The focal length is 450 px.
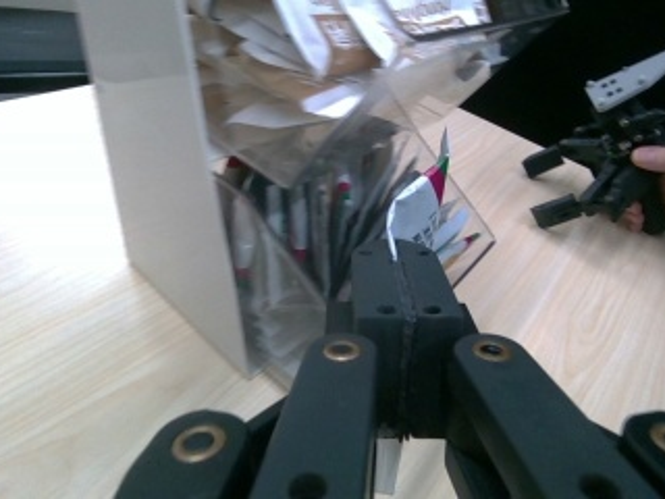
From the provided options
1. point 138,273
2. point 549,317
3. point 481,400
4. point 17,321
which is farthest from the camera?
point 549,317

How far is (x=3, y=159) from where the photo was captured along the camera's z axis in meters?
0.358

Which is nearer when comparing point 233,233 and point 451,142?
point 233,233

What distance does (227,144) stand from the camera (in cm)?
18.6

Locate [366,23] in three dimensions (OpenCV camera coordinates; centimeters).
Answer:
(1.1, -7.5, 14.8)

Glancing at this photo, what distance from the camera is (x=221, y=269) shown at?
0.713 ft

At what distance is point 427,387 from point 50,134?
427mm

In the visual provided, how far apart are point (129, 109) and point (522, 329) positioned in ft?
0.930

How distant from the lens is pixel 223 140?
0.186 meters

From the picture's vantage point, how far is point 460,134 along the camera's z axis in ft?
1.780

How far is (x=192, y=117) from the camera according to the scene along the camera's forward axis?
0.177 meters

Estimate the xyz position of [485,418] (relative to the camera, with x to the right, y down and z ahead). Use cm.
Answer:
(2.1, 2.3, 6.0)

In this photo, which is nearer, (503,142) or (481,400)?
(481,400)

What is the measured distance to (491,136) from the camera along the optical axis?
0.554m

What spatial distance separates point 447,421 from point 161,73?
0.547 feet

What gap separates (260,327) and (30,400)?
119mm

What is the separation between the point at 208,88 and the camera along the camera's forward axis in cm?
18.0

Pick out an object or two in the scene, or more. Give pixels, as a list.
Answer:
- sachet (416,211)
